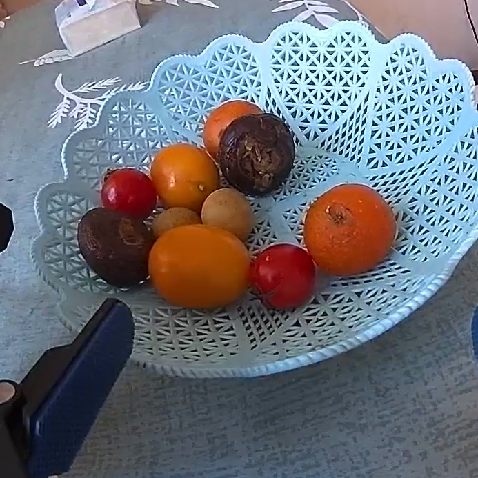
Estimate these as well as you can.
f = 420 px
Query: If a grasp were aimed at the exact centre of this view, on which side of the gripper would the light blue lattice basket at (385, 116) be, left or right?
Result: right
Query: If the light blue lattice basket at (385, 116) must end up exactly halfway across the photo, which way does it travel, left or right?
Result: left
